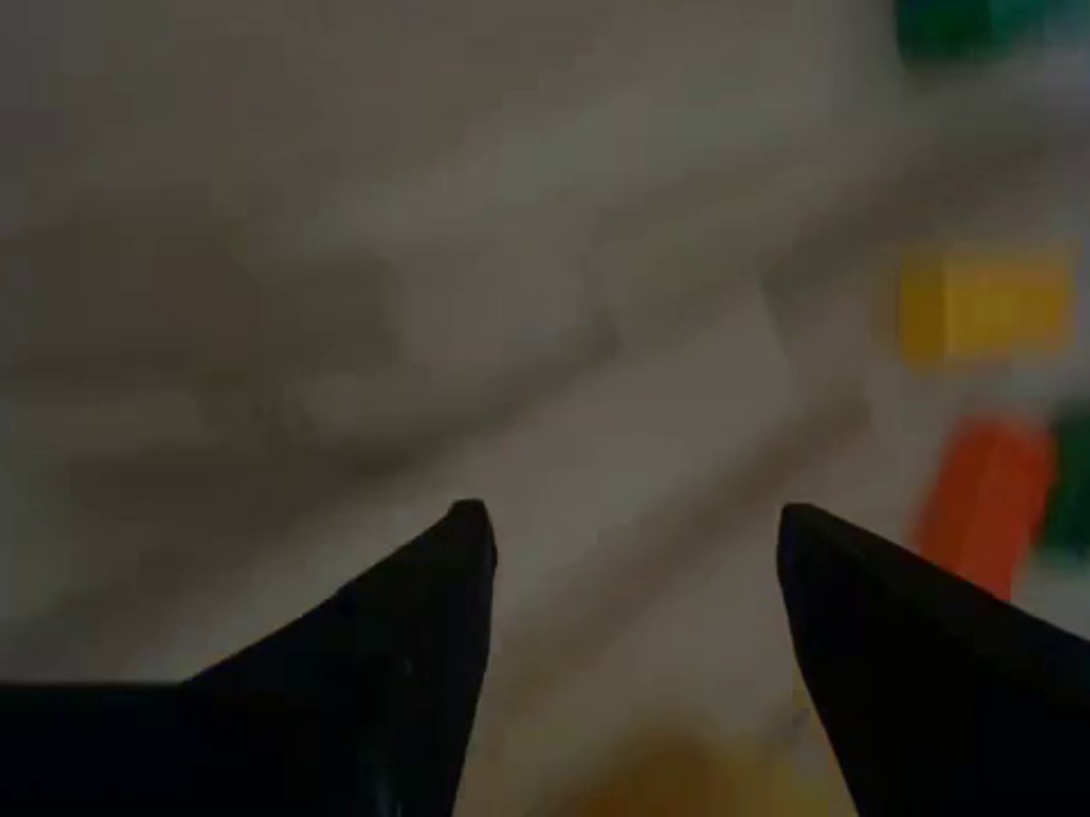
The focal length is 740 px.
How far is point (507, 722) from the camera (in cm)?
20.2
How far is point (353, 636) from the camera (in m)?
0.07
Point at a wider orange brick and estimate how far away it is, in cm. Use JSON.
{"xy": [979, 520], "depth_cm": 25.3}
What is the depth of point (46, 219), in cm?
14.5
